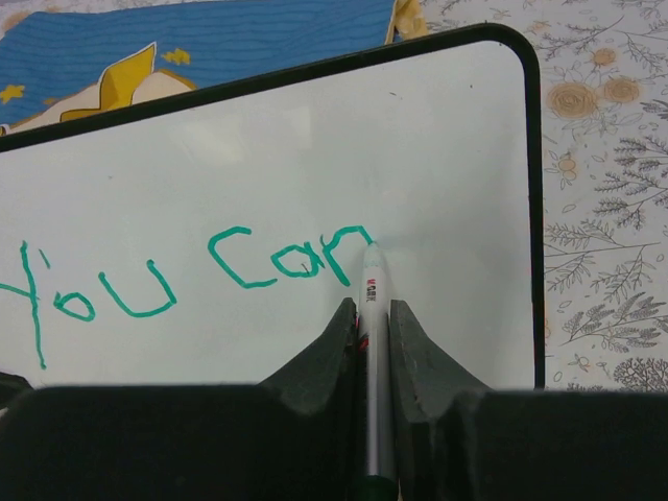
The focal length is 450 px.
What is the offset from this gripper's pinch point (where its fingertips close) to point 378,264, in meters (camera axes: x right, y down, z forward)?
(0.004, -0.014, 0.039)

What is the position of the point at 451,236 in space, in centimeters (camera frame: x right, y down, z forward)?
(5.4, -0.6, 20.3)

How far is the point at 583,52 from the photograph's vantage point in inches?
14.81

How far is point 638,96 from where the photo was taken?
34.5 cm

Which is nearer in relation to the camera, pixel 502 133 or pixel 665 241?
pixel 502 133

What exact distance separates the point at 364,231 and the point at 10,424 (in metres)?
0.17

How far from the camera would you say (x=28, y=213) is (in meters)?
0.21

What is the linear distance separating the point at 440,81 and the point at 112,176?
13.8 cm

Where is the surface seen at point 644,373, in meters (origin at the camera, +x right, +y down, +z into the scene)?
(0.197, 0.078, 0.266)

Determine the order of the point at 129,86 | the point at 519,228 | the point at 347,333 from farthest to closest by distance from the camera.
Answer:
1. the point at 129,86
2. the point at 519,228
3. the point at 347,333

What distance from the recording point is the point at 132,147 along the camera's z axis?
7.42 inches

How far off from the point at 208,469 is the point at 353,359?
2.82 inches

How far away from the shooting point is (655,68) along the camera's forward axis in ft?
1.16

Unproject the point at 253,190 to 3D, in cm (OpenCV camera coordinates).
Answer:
(-3.4, -2.5, 19.6)

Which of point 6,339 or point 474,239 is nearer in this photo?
point 474,239

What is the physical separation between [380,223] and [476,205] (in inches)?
1.70

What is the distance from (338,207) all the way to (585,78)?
0.980 feet

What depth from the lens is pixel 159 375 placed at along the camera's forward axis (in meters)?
0.25

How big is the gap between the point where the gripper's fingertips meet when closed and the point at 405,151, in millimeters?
72

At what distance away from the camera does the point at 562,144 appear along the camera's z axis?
345 millimetres

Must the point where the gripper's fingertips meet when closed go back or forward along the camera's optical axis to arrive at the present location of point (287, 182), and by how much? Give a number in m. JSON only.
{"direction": "forward", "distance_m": 0.045}

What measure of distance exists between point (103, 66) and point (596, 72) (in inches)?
19.16

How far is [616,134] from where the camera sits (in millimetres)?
337

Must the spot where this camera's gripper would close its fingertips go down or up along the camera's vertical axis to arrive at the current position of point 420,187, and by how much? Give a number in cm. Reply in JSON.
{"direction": "up", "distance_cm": 4.7}

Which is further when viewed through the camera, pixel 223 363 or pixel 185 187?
pixel 223 363

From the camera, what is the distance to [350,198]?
0.20 m

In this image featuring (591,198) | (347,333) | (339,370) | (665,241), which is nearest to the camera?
(339,370)
